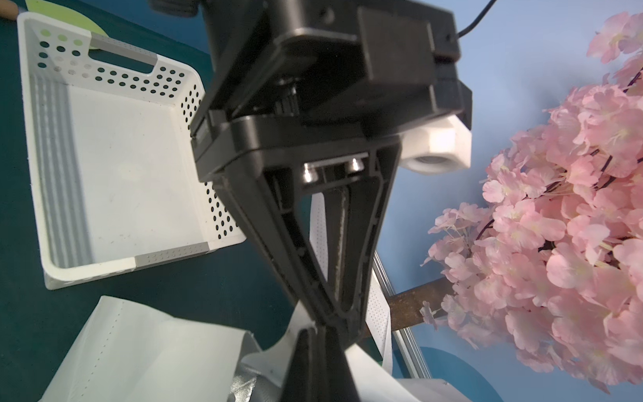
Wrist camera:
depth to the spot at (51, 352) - 240 millimeters
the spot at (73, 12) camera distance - 408 millimeters
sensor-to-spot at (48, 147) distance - 305 millimeters
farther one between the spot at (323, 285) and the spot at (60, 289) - the spot at (60, 289)
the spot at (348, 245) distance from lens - 114 millimeters
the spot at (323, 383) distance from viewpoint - 71 millimeters
